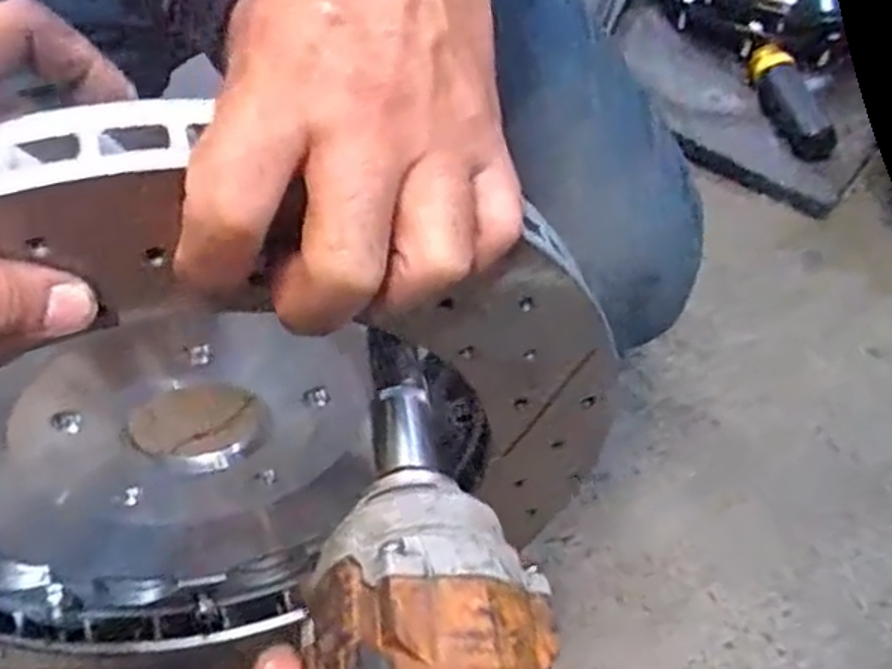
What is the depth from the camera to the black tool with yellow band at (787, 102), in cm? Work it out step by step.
Edges: (756, 48), (823, 160)
Real size across the view ≈ 12.0 cm
Size in the image = √((823 − 756)² + (160 − 48)²) = 131 px
Focal length ≈ 870 px
Distance from the camera = focal length × real size ÷ size in the image = 870 × 12.0 ÷ 131 = 79.7 cm
